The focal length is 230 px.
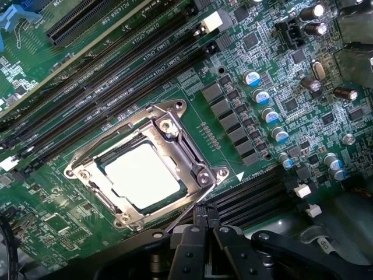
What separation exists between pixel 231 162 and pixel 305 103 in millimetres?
58

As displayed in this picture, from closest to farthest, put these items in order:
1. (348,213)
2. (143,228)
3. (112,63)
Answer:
(112,63), (348,213), (143,228)

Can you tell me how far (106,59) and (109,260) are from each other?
103 mm

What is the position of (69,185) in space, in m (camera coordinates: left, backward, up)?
(0.086, -0.168, -0.032)

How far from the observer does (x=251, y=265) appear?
0.076 meters

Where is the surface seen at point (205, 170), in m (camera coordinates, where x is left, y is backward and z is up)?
(-0.012, -0.153, -0.018)

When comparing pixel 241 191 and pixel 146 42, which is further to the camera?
pixel 241 191

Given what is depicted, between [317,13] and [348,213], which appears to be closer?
[317,13]

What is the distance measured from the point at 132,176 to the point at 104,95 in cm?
5.5

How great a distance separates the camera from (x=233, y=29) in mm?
122

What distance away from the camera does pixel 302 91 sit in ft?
0.442

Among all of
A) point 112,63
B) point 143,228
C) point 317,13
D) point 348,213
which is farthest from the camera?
point 143,228

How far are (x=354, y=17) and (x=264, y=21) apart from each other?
4.0 centimetres

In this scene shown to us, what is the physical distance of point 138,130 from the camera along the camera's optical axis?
14.3 centimetres

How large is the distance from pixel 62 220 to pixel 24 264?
0.310 ft

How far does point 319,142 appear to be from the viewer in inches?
5.84

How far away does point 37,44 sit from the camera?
128 millimetres

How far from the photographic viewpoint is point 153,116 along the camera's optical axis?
14.1 cm

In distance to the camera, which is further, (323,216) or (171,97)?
(323,216)

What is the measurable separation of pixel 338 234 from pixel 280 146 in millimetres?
70

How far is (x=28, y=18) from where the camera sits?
117 mm

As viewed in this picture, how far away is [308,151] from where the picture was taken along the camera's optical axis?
15.1 centimetres

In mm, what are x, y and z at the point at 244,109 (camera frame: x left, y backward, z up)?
(-36, -139, 20)
